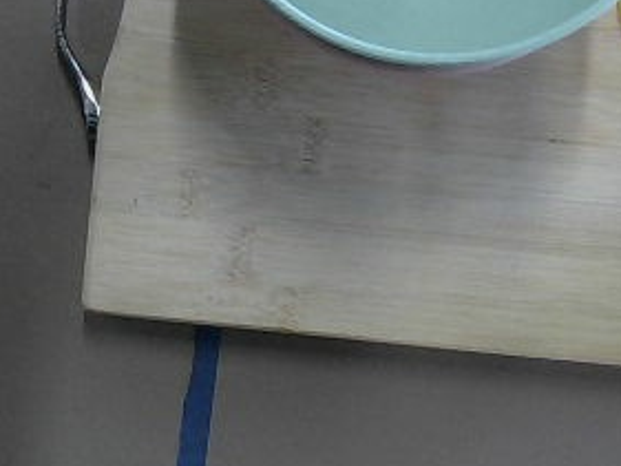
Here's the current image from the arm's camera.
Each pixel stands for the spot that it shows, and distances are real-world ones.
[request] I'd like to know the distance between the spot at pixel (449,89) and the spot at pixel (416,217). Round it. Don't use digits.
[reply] Two inches
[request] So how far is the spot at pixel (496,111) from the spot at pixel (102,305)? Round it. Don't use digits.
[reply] Six inches
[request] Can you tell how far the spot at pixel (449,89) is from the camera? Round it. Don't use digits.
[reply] Fourteen inches
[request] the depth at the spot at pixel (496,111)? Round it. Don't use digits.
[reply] Fourteen inches
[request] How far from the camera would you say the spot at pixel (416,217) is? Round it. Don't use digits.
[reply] Fourteen inches
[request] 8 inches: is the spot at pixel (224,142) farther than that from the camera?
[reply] Yes
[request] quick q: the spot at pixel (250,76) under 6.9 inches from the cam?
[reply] No
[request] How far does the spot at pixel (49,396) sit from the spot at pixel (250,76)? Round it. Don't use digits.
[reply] Five inches
